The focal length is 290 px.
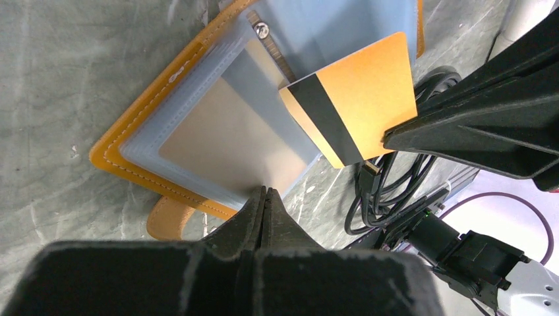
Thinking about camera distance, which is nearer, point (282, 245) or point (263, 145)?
point (282, 245)

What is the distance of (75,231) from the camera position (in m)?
0.115

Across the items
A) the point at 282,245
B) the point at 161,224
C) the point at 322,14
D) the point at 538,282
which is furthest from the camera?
the point at 538,282

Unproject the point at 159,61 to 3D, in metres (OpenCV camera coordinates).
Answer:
(-0.042, -0.035, 0.100)

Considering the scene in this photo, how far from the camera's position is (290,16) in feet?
0.360

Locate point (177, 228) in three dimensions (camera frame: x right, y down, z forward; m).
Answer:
(-0.051, 0.034, 0.142)

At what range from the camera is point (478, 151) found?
0.157 metres

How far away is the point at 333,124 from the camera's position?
0.145 meters

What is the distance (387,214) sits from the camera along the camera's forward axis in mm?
304

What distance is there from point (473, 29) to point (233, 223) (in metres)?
0.264

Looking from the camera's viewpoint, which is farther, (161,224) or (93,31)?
(161,224)

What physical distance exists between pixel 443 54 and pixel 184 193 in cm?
22.7

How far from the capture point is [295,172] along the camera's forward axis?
0.163 meters

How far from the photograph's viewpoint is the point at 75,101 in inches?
3.56

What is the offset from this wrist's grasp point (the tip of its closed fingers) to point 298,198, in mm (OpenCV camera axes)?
(21, 11, 63)

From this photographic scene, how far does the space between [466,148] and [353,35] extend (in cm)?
9.1

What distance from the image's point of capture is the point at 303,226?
0.799ft

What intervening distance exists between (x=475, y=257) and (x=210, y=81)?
0.442 meters

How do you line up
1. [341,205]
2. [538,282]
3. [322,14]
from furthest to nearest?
[538,282] > [341,205] > [322,14]

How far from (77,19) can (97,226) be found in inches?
3.23

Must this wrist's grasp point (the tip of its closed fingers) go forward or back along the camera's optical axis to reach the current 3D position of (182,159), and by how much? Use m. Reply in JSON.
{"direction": "back", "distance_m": 0.042}

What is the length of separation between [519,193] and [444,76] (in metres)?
0.534

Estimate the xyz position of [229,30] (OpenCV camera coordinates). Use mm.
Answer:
(-17, -45, 98)

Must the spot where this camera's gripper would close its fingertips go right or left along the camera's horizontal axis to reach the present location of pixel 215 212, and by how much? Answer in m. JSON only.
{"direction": "left", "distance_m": 0.027}

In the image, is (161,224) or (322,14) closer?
(322,14)

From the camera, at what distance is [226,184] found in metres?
0.130

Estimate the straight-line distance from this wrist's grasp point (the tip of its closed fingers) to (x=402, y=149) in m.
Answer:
0.081
